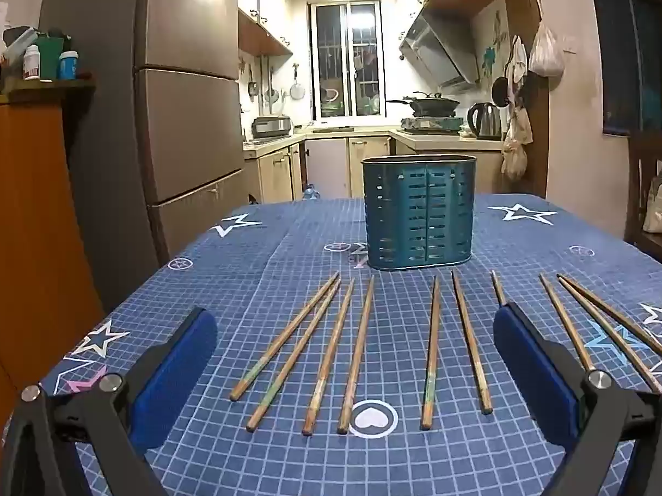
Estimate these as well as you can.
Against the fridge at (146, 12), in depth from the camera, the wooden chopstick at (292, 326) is closer.
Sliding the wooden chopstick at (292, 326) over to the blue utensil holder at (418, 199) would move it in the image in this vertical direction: up.
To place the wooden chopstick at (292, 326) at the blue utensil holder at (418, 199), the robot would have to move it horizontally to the right in the image.
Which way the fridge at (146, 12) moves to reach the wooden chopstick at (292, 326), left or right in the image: right.
